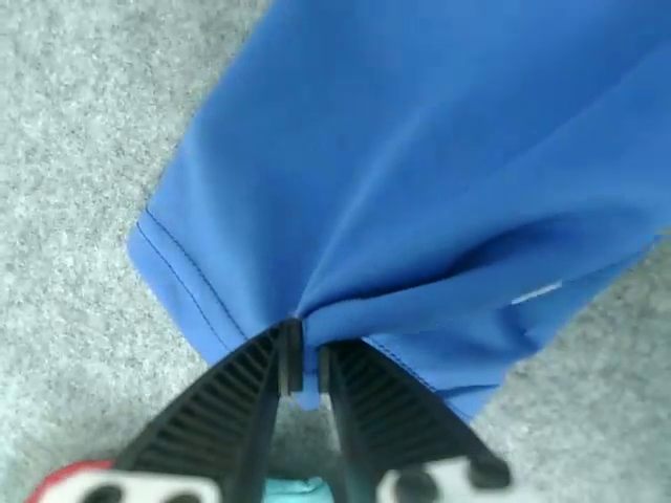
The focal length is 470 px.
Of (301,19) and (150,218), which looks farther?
(150,218)

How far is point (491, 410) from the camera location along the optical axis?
0.182m

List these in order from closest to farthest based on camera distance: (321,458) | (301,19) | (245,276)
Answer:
1. (301,19)
2. (245,276)
3. (321,458)

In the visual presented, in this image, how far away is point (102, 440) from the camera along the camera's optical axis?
8.47 inches

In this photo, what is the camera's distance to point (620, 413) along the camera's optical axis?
17.4 cm

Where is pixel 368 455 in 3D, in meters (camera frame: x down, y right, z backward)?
(0.036, 0.006, -0.084)

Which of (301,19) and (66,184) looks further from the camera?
(66,184)

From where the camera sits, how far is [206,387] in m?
0.101

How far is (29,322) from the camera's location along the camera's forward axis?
20.5 centimetres

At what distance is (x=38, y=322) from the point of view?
0.205 m

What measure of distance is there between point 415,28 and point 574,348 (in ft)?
0.401

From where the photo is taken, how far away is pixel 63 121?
179 millimetres

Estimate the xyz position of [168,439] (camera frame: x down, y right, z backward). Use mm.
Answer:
(34, -30, -86)

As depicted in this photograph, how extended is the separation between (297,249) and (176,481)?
3.83 inches

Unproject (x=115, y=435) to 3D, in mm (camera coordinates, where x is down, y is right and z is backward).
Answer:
(82, -98, -213)

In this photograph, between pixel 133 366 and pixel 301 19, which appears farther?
pixel 133 366

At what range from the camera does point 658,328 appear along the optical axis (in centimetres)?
16.4

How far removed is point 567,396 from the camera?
0.176 meters

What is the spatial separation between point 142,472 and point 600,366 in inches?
6.22

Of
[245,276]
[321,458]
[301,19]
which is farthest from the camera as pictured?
[321,458]

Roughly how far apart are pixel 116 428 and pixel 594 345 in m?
0.200

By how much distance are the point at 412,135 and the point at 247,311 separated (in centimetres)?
8.3

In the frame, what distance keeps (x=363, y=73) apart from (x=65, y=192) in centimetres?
12.5
